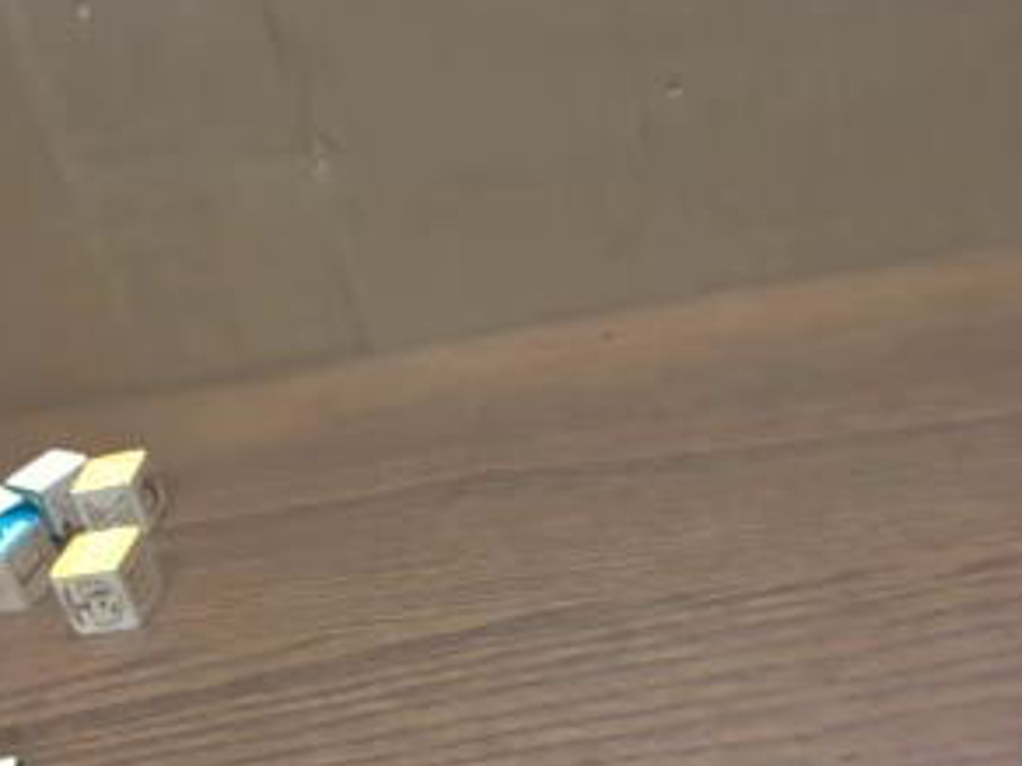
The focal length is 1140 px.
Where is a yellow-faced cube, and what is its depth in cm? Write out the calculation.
Pixel: (110, 571)
Endpoints: (54, 591), (157, 572)
Apparent size = sqrt((157 - 54)**2 + (591 - 572)**2) = 105 px
Actual size ~ 4.1 cm
Distance = focal length * actual size / apparent size = 1140 * 4.1 / 105 = 44.5 cm
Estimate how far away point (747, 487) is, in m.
0.452
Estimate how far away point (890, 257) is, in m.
0.600
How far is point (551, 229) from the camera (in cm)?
61.9
